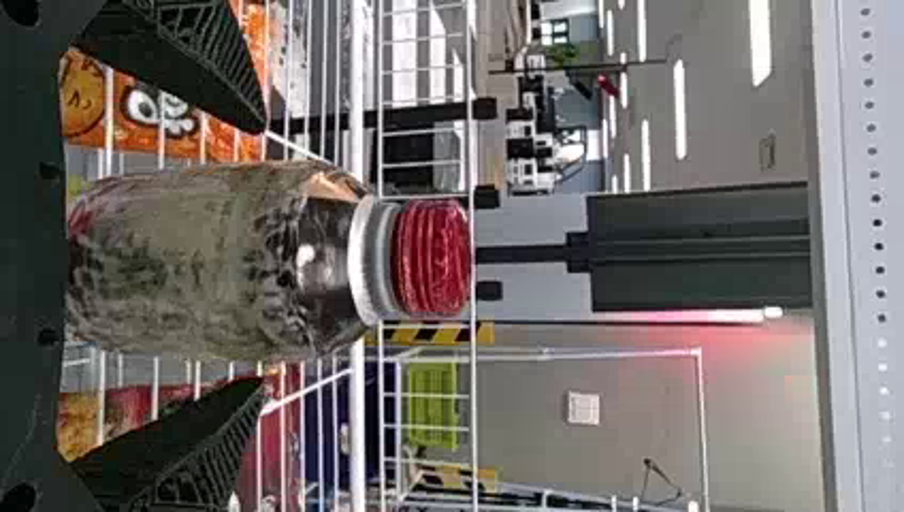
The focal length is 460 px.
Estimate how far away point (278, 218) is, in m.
0.13
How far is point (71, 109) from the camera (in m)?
0.35
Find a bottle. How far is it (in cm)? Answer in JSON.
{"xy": [244, 261], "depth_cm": 12.5}
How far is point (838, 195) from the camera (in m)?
0.31
